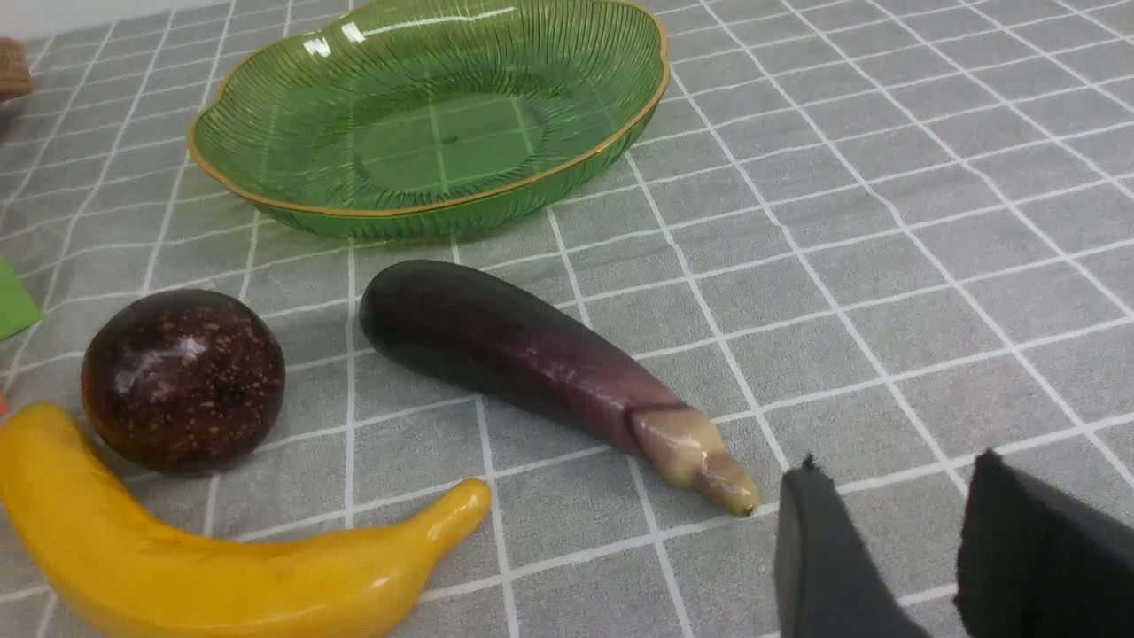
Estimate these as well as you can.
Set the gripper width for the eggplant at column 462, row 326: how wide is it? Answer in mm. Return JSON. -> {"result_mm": 33}
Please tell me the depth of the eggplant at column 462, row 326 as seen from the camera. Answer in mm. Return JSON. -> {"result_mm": 280}
